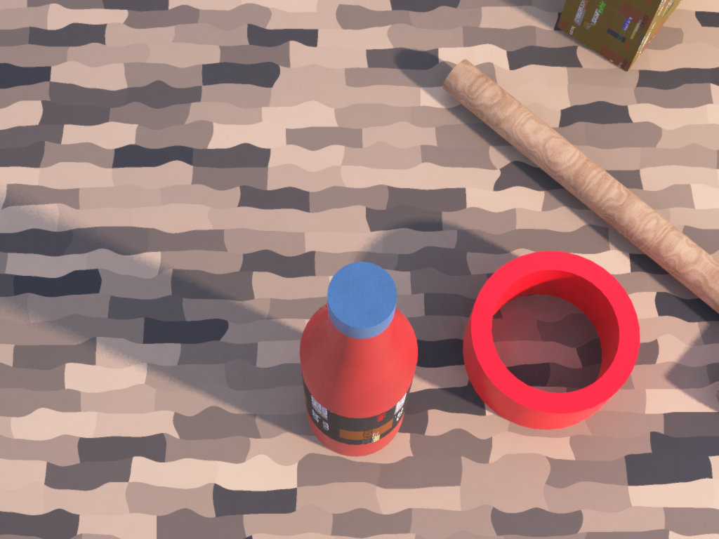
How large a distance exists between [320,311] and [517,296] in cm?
19.7

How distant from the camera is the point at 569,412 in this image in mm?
665

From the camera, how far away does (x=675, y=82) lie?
79.0cm

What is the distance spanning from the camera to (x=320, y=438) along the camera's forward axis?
27.35 inches

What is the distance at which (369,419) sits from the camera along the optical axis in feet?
1.963

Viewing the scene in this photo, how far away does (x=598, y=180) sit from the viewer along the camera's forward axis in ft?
2.419

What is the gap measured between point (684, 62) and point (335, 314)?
41.8 cm

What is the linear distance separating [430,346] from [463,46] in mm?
217

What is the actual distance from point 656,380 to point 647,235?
0.091 m

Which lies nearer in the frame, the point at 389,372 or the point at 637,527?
the point at 389,372

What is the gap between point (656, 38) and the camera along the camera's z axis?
0.801 meters

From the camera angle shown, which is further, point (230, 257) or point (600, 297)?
point (230, 257)

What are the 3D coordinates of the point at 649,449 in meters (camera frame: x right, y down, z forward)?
(0.179, 0.111, 0.707)

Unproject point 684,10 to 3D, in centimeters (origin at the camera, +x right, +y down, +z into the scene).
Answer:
(22.9, -18.3, 80.9)

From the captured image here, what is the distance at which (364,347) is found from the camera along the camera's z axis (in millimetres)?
519

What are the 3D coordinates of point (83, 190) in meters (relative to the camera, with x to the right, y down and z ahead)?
(-0.182, -0.052, 0.757)

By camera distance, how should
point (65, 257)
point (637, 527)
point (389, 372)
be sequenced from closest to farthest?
point (389, 372), point (637, 527), point (65, 257)

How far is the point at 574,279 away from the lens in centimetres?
70.1

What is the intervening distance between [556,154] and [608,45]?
0.095 m

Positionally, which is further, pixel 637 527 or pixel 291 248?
pixel 291 248

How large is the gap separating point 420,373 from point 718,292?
0.193 metres

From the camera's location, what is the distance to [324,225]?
75.1cm

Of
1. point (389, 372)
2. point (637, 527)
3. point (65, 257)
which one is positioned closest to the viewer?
point (389, 372)
